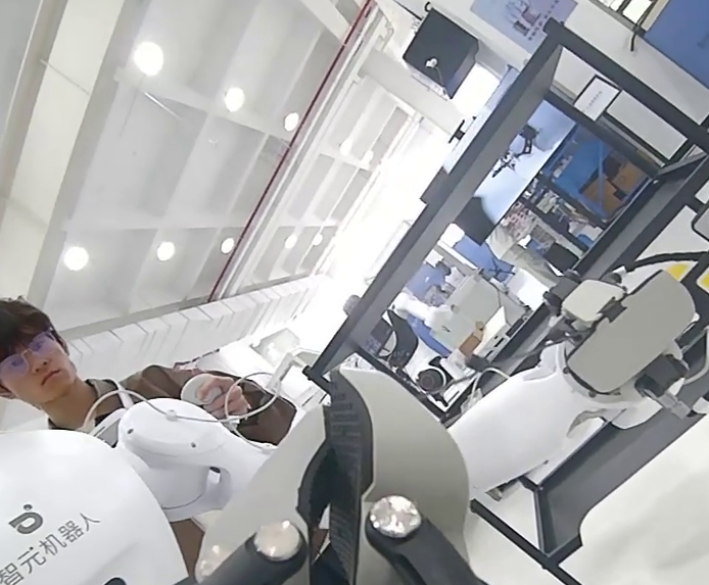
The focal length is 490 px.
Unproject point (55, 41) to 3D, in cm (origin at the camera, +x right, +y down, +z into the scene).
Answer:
(-170.0, -140.7, 291.3)

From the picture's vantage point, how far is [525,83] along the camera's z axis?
0.922 metres

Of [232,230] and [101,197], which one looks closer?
[101,197]

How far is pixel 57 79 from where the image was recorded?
2.947 metres

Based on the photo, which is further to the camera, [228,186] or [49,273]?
[228,186]

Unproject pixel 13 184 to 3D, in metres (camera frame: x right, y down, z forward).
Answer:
(-2.147, -0.665, 3.125)

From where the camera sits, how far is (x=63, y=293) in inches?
147.14

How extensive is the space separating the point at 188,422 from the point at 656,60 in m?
3.758

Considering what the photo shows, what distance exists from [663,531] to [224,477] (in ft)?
1.561

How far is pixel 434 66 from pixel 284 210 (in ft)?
8.111

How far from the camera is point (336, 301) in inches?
243.89

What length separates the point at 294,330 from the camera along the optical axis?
6104 mm

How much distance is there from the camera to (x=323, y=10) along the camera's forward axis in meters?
4.438

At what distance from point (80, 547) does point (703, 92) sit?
395.6cm

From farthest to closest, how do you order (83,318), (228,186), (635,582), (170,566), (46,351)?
(228,186), (83,318), (46,351), (635,582), (170,566)

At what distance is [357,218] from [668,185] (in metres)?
5.340

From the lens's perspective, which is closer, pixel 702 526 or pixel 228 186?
pixel 702 526

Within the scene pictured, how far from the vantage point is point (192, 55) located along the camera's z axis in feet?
12.029

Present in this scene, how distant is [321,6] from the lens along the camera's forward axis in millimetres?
4395

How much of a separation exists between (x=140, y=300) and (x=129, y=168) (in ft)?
4.739

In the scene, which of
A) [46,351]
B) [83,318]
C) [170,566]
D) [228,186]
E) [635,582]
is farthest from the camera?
[228,186]

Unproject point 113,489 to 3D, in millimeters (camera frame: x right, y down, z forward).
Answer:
(-206, 168, 393)

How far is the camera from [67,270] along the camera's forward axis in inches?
143.77
